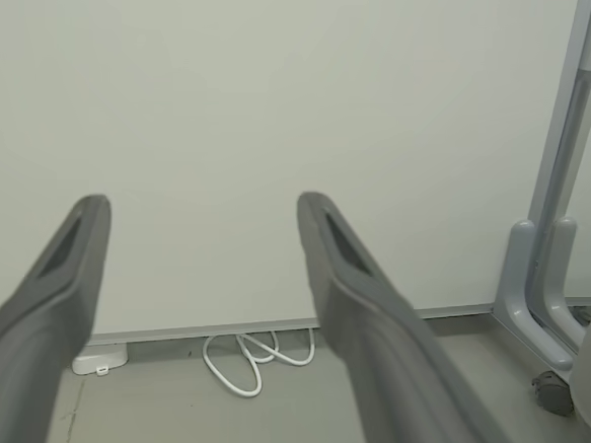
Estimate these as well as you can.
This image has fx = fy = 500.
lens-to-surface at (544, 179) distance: 86 cm.
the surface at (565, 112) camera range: 82 cm.
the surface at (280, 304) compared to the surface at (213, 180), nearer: The surface at (213, 180).
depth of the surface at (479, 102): 77 cm.
